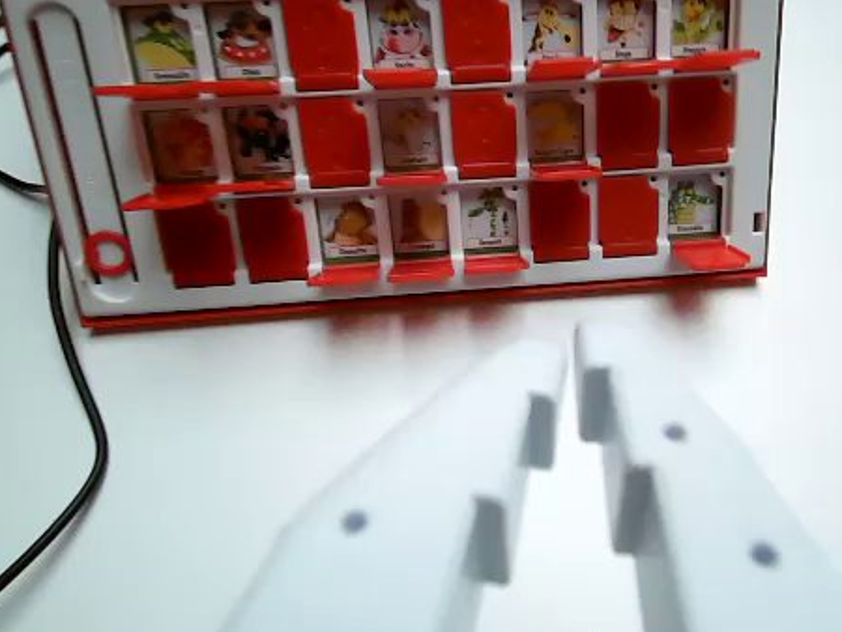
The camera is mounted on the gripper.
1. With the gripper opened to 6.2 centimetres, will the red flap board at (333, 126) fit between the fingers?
Yep.
